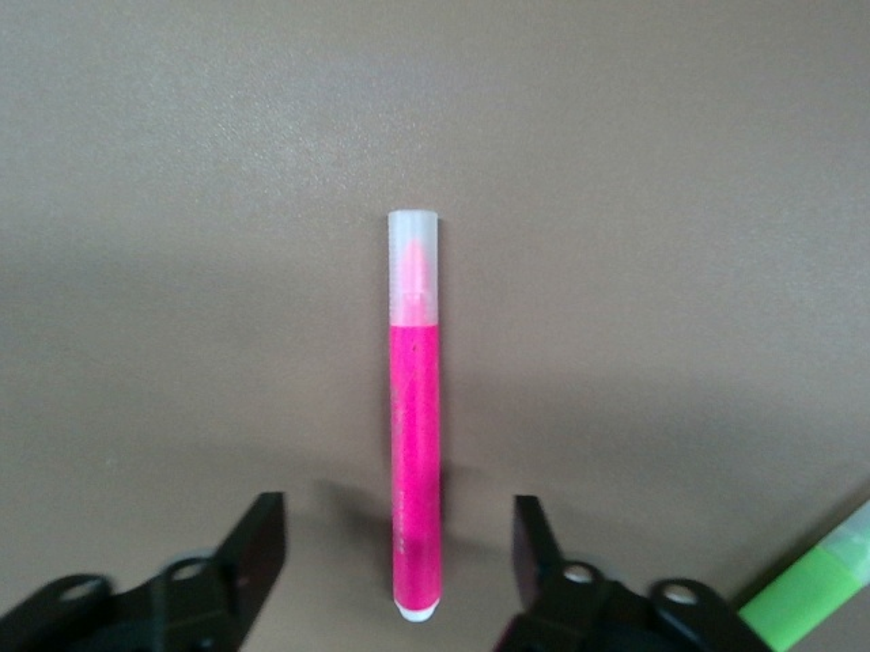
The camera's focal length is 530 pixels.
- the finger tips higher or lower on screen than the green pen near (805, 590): higher
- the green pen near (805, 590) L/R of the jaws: right
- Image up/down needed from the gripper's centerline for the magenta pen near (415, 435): up
